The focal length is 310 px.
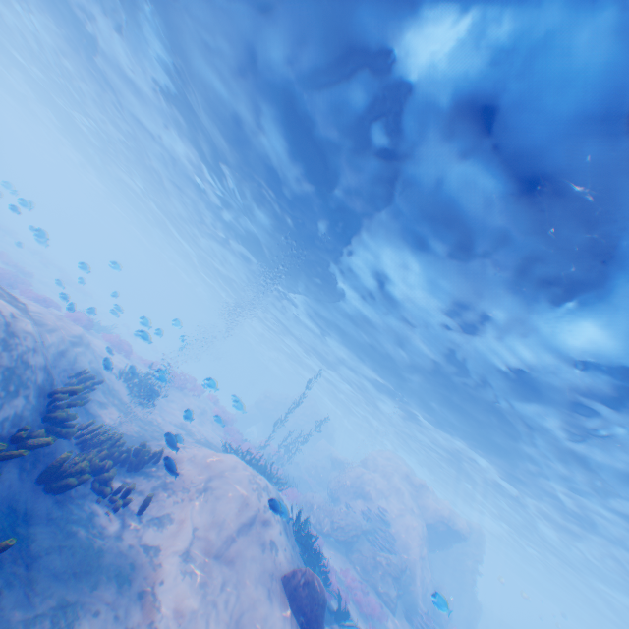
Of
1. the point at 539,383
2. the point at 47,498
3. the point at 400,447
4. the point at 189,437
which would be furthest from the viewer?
the point at 400,447

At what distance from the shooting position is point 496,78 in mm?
6328

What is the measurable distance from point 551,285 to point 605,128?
170 inches

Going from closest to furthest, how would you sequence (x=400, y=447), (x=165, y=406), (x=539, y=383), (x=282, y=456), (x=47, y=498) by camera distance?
(x=47, y=498)
(x=539, y=383)
(x=165, y=406)
(x=282, y=456)
(x=400, y=447)

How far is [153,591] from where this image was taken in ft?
20.0

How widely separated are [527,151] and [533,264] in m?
3.27

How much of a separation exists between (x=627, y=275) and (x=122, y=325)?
50.3 m

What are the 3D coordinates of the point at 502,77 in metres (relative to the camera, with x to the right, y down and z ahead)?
(3.74, -4.72, 6.25)

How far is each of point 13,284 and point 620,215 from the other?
2620cm

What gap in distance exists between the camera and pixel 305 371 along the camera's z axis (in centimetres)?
4944

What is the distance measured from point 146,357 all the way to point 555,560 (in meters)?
48.6

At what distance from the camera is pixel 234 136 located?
46.4 feet

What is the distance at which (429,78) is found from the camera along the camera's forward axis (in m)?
7.14

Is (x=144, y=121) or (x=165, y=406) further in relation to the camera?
(x=144, y=121)

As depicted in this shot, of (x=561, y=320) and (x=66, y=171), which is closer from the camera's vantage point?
(x=561, y=320)

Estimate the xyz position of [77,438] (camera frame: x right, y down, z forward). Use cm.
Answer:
(-605, 317, 802)

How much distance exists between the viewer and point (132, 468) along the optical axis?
8.86 metres

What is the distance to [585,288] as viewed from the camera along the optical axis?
834 centimetres

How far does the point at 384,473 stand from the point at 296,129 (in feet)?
84.6

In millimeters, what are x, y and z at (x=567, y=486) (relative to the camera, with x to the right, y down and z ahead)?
(14183, 9666, 17625)

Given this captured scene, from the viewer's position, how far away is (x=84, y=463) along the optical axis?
645cm

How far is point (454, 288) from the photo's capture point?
11.8m

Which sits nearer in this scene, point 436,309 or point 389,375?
point 436,309
